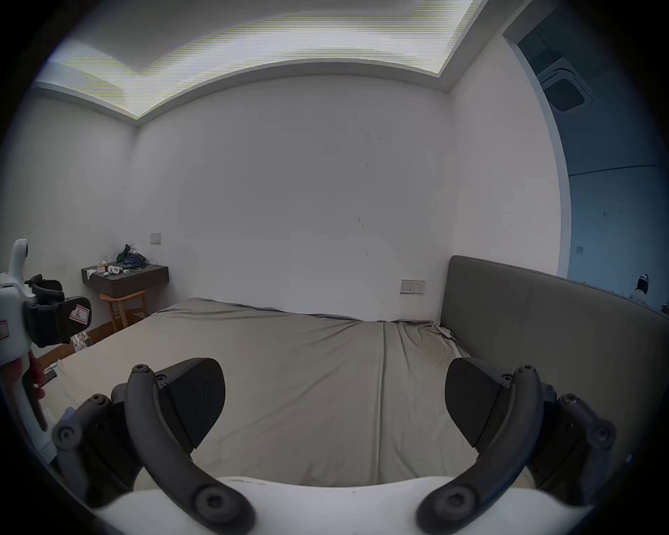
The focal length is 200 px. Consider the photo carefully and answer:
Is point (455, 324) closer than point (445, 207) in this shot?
Yes

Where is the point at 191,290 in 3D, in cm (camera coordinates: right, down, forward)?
(-120.1, 18.8, 137.7)

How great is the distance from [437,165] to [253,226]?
136.2 centimetres

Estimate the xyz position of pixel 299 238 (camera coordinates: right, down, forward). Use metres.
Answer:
(-0.229, -0.196, 1.277)

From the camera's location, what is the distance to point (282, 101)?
1.114 m

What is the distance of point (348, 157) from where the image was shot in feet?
3.866

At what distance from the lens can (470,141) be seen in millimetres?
937

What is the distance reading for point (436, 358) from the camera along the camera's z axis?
2.777 feet

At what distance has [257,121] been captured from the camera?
3.763 feet

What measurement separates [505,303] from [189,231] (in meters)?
2.068

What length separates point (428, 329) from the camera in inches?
47.26

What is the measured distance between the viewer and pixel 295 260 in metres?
1.302

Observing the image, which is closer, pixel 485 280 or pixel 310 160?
pixel 485 280

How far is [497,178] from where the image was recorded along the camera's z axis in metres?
0.755

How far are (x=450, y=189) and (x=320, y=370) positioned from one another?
1386 millimetres

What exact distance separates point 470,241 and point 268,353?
1322 mm

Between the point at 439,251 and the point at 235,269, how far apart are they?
1457mm

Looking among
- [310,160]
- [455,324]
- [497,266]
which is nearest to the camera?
[497,266]

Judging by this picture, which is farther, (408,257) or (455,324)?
(408,257)

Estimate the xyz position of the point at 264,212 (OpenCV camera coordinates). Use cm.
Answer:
(-47.3, -37.9, 125.8)

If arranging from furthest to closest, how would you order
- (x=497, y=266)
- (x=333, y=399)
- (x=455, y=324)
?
1. (x=455, y=324)
2. (x=497, y=266)
3. (x=333, y=399)

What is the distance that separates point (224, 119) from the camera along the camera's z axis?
44.94 inches

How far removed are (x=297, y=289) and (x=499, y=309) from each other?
47.11 inches
